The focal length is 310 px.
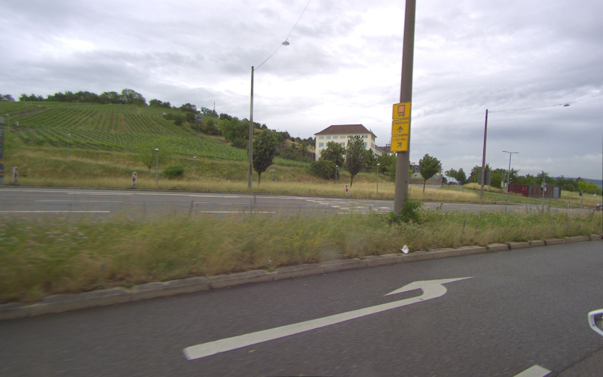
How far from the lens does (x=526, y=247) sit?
27.1 feet

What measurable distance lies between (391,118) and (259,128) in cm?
3056

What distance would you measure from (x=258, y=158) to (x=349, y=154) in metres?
12.8

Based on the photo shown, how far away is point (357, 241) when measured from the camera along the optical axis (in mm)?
6635

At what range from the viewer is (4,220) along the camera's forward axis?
5.81 m

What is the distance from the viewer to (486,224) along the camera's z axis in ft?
32.2

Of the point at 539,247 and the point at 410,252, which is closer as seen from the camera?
the point at 410,252

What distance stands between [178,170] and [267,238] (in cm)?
4569

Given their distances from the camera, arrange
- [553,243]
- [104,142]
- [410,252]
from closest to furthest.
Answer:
[410,252], [553,243], [104,142]

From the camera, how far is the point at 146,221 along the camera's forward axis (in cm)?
718

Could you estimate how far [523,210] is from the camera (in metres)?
12.3

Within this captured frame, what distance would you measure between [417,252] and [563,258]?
3.47m

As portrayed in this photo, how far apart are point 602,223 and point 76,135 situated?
298 feet

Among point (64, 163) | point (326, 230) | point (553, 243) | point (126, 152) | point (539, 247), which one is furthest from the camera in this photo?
point (126, 152)

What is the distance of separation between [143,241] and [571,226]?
13.2 m

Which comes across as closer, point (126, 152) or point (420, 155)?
point (420, 155)

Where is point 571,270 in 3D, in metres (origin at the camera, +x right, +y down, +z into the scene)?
(5.09, 1.47, 5.89)

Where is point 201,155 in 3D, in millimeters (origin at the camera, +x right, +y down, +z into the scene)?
(-23963, -7963, 72440)

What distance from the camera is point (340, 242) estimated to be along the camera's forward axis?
672cm

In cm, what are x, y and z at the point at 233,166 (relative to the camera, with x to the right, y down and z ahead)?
(-1331, -450, 5881)

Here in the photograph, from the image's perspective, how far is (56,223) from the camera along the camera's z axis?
226 inches

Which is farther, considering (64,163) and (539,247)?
(64,163)

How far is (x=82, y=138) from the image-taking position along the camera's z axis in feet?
227
